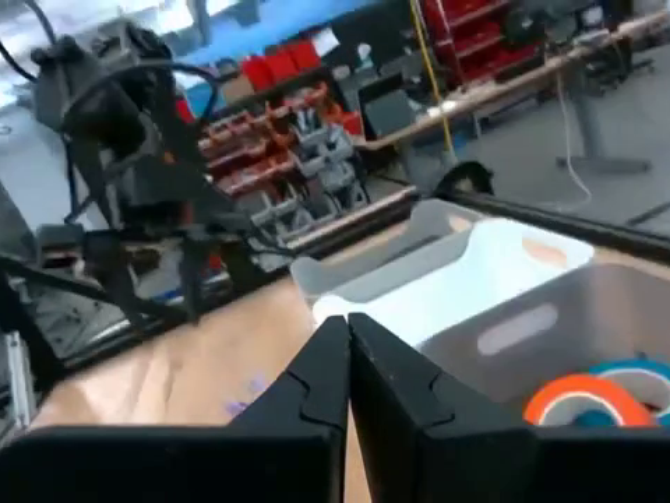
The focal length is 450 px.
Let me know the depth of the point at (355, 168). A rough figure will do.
2.44 metres
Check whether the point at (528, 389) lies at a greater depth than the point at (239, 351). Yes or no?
No
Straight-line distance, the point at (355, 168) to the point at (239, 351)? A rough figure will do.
1.97 metres
